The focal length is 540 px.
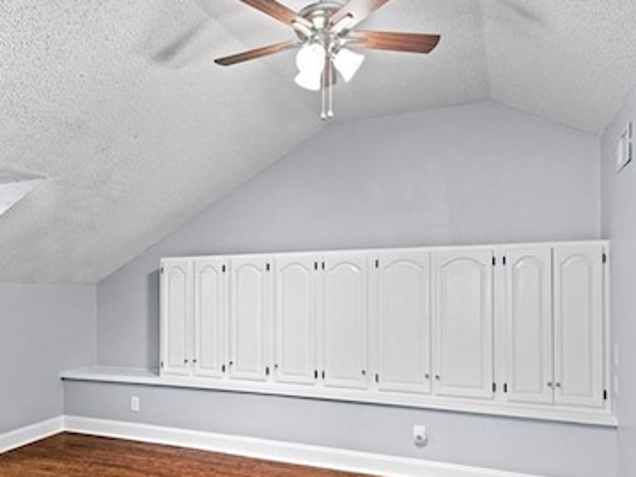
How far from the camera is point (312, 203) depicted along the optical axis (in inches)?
182

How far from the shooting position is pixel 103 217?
162 inches

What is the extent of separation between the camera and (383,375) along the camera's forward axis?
3859 millimetres

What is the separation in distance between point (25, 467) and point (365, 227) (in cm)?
322

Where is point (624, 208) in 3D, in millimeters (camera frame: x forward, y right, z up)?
(3168, 1640, 145)

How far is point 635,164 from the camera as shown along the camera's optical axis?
2.95 meters

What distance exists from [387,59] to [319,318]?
1.82 meters

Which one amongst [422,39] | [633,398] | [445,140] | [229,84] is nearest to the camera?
[422,39]

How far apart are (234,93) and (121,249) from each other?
199 cm

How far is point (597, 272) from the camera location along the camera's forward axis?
3.51m

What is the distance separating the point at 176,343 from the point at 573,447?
299 cm

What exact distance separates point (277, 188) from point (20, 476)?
3.02 meters

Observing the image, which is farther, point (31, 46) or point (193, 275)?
point (193, 275)

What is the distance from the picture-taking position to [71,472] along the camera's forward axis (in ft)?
11.9

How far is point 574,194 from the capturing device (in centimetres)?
400

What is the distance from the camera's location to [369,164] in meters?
4.50

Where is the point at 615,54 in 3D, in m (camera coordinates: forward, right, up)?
(2.76, 1.35, 0.83)

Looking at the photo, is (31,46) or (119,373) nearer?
(31,46)

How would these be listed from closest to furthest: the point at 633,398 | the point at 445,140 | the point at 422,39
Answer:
the point at 422,39 → the point at 633,398 → the point at 445,140

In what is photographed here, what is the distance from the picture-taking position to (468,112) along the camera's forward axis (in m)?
4.28

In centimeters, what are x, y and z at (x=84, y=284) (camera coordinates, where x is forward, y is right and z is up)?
(502, -230, -45)

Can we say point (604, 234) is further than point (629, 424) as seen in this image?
Yes

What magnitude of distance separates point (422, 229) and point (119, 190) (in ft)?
7.63
